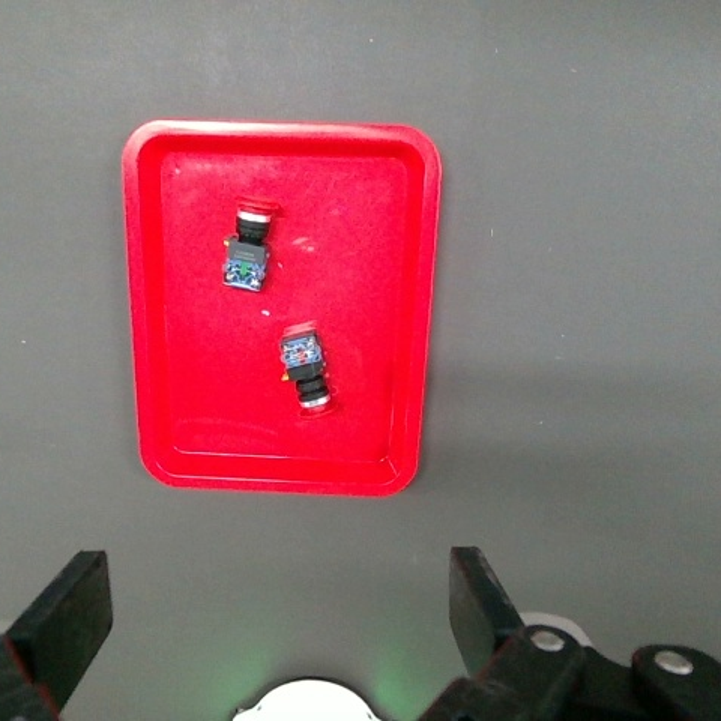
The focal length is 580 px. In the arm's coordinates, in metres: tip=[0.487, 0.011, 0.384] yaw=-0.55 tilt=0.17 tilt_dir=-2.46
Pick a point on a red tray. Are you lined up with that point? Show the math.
Red tray: pixel (355, 188)
Spot straight below the gripper: (331, 331)
Offset right in the image ≈ 0.022 m
Offset up in the image ≈ 0.127 m
Image right, in the arm's axes = (cos(yaw), sin(yaw)) = (cos(-0.55), sin(-0.55)) = (0.853, -0.523)
Image up, in the arm's axes = (-sin(yaw), cos(yaw)) = (0.523, 0.853)
Move = offset right * image right + offset up * image up = 0.022 * (0.853, -0.523) + 0.127 * (0.523, 0.853) = (0.085, 0.097) m
Target = tip + move = (0.487, 0.011) + (0.085, 0.097) = (0.572, 0.108) m
Distance to move = sqrt(0.085^2 + 0.097^2) = 0.129 m
Lined up (within 0.02 m)? 0.129 >= 0.02, so no
